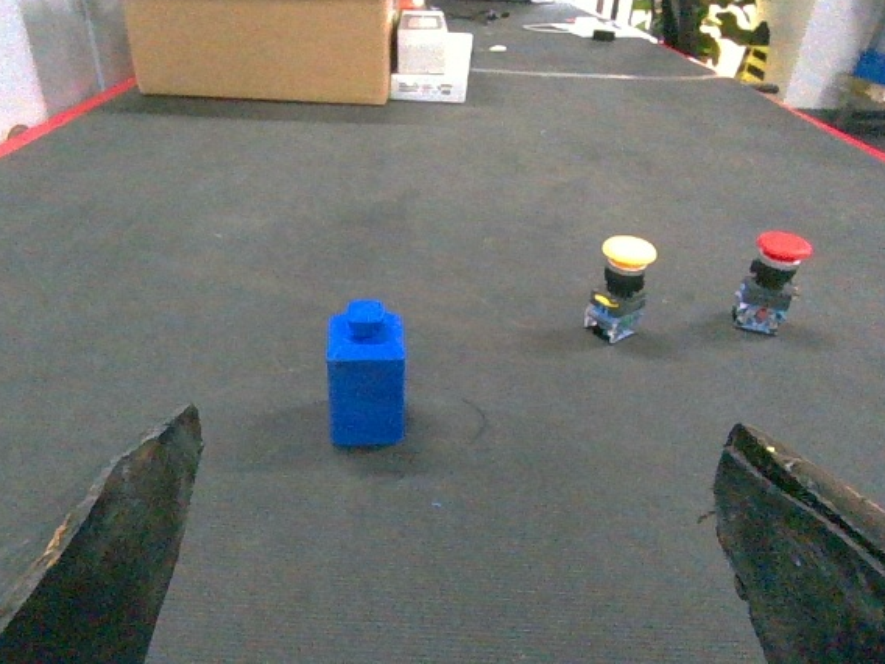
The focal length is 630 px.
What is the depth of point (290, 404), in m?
0.438
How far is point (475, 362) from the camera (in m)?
0.482
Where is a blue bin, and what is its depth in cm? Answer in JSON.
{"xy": [365, 360], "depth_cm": 36.9}
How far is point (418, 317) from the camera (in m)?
0.536
